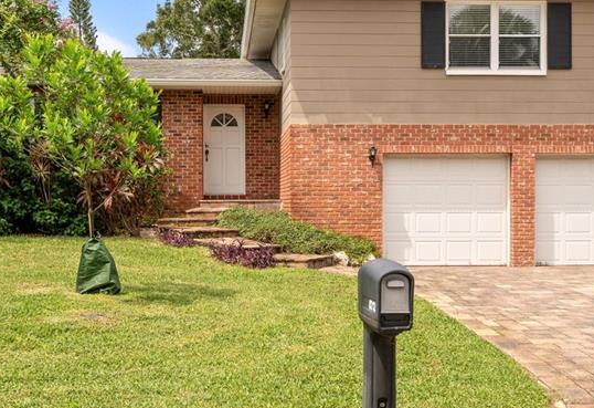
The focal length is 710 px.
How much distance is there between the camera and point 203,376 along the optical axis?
16.8 ft

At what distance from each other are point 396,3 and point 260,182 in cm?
483

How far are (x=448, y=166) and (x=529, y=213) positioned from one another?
168 centimetres

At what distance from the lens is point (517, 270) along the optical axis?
485 inches

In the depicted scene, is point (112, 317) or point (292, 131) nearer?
point (112, 317)

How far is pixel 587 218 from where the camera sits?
43.3 ft

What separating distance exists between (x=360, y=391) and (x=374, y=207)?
317 inches

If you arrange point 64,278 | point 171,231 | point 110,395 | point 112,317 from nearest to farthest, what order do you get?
point 110,395, point 112,317, point 64,278, point 171,231

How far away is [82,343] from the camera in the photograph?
5.91 metres

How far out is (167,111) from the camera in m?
14.6

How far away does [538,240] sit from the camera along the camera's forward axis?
13.1 m

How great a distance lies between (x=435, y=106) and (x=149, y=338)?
8.18 metres

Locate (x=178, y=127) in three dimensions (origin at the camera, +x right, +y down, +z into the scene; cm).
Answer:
(-244, -157, 1455)

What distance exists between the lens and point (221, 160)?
1524cm

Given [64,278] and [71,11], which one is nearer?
[64,278]

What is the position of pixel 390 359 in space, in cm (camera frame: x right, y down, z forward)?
(46, 76, 353)

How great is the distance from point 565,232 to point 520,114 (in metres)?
2.36

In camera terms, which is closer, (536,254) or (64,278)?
(64,278)

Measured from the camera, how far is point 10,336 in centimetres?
607

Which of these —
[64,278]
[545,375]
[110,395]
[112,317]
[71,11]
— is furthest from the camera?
[71,11]

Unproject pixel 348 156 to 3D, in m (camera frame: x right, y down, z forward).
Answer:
(0.92, -0.86, 12.72)

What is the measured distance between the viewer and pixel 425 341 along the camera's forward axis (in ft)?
20.3

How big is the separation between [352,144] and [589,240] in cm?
474
